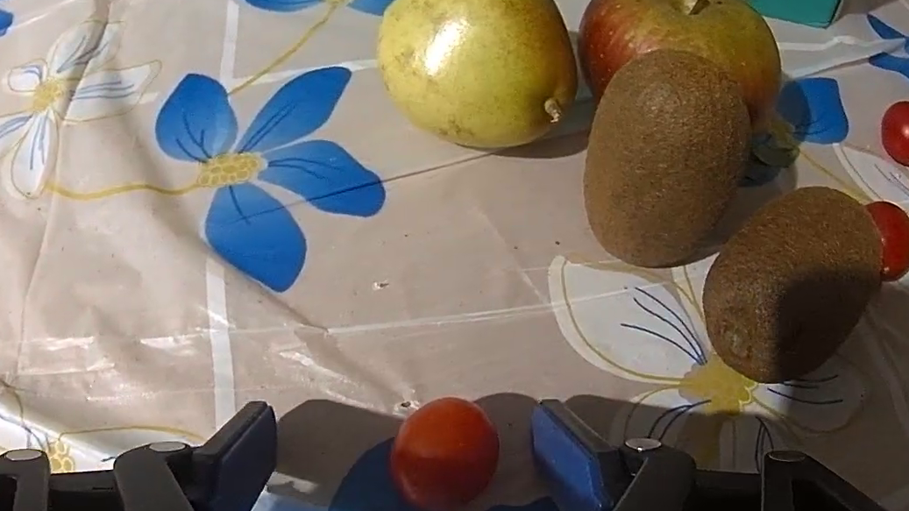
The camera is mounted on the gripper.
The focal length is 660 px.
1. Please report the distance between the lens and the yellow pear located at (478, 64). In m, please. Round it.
0.18
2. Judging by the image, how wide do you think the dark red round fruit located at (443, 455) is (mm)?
26
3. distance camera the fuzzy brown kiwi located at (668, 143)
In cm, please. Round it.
15
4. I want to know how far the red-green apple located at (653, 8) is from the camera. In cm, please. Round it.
18
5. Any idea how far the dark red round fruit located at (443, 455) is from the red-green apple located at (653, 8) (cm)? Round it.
14
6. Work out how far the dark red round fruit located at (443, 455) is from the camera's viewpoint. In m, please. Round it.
0.14
